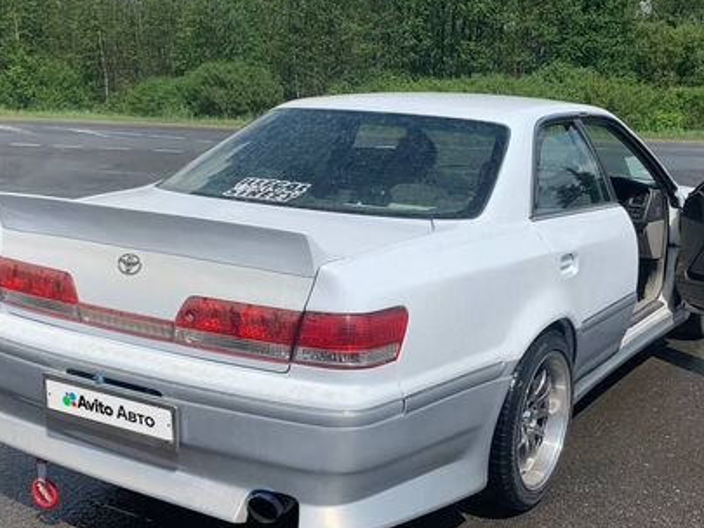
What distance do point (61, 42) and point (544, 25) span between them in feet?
87.0

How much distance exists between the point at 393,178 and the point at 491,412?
1.01 metres

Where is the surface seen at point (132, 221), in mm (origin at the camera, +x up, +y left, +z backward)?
(129, 677, -2909)

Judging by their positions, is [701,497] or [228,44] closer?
[701,497]

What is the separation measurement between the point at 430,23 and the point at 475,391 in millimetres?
48811

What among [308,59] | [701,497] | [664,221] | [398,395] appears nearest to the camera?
[398,395]

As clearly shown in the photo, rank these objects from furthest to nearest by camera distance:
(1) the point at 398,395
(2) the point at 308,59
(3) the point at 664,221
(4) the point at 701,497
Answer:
(2) the point at 308,59, (3) the point at 664,221, (4) the point at 701,497, (1) the point at 398,395

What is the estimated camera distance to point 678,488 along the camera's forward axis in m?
3.73

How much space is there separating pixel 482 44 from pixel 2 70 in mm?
25357

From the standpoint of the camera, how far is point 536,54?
4886 centimetres

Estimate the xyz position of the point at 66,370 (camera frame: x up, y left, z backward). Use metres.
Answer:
(-0.35, 0.92, -2.99)

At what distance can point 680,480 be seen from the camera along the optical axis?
3820 millimetres

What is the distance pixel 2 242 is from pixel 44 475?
2.71 ft

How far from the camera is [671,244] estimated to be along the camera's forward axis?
5.08 meters

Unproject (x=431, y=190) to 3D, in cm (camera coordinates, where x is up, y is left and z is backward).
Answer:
(28, -30, -349)

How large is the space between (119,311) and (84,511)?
3.36 feet

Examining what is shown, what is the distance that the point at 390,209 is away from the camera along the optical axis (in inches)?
134

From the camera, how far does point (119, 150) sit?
1894 cm

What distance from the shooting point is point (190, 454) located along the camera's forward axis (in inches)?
108

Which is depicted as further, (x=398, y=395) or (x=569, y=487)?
(x=569, y=487)

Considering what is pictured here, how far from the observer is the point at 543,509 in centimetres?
354

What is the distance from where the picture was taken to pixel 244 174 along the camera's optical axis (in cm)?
384

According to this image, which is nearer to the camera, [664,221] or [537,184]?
[537,184]
